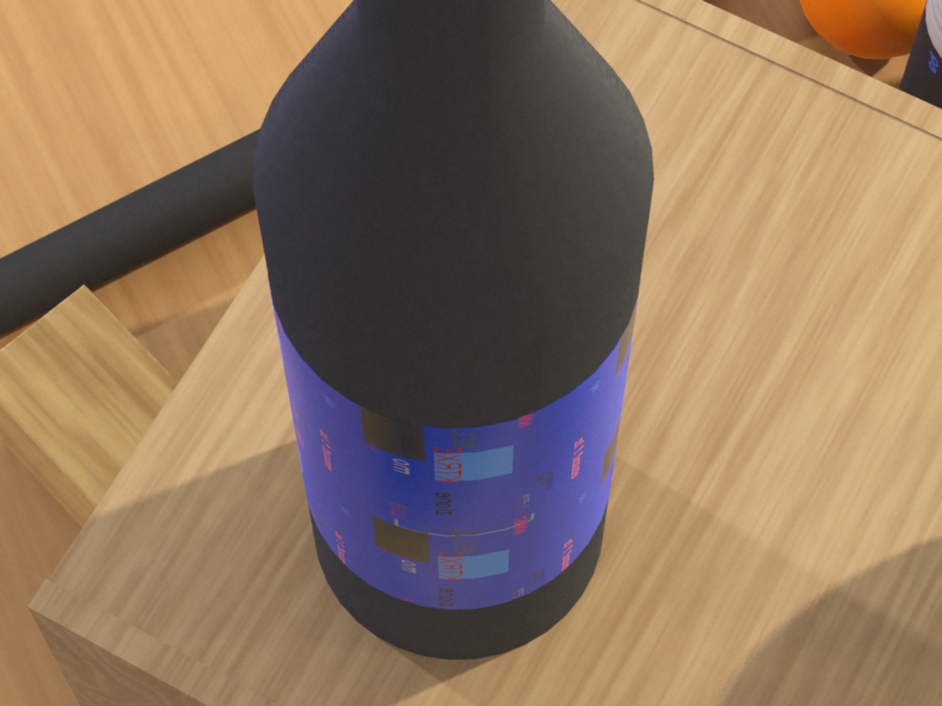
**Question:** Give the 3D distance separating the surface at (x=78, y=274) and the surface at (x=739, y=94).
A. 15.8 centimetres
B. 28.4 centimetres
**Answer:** B.

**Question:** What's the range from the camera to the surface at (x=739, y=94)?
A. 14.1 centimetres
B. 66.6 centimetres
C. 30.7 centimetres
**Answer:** B.

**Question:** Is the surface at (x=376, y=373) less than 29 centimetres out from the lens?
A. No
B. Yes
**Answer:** A.

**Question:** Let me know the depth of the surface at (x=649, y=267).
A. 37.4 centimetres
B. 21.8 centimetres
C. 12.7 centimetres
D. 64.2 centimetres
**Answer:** D.

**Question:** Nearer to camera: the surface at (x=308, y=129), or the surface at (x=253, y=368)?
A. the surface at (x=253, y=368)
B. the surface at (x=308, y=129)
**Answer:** B.

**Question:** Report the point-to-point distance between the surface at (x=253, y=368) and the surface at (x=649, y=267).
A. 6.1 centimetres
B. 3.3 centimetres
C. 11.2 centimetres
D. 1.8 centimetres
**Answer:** C.

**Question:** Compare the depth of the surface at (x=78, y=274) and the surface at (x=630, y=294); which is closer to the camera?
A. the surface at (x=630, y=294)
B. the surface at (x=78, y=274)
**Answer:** A.

